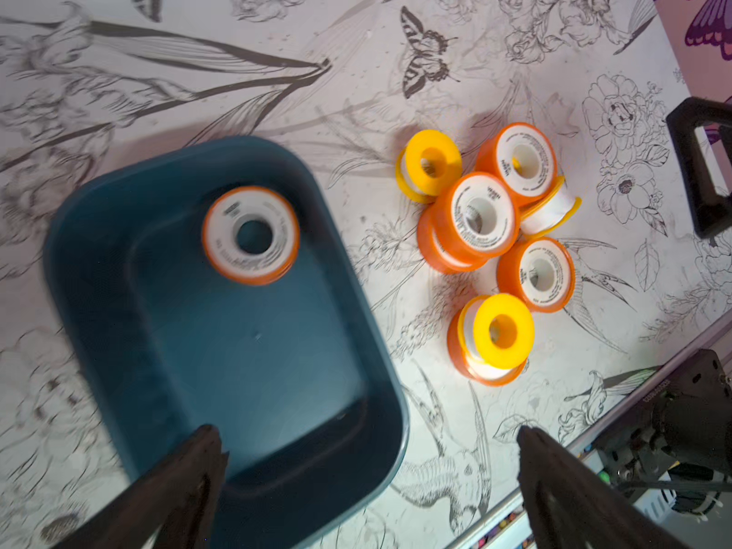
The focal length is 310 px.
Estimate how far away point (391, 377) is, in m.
0.21
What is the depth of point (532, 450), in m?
0.09
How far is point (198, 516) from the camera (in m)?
0.08
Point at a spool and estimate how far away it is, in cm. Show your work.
Location: (256, 208)
Opposite edges: (243, 283), (258, 187)
Apparent span = sqrt((258 - 243)**2 + (283 - 187)**2) = 97 px
Physical span ~ 7.0 cm
Distance = focal length * physical span / apparent span = 310 * 7.0 / 97 = 22.4 cm
